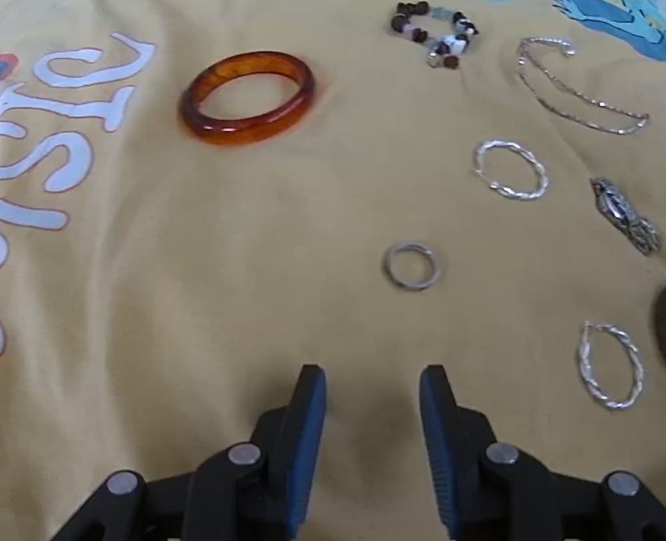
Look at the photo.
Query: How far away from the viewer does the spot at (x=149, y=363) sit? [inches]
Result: 5.1 in
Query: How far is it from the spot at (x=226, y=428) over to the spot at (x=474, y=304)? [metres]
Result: 0.100 m
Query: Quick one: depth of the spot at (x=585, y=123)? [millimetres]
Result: 212 mm
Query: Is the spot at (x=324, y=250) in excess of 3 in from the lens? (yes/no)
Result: yes
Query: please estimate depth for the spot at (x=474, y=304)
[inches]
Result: 5.9 in
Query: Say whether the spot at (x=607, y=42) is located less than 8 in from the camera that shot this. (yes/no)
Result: no
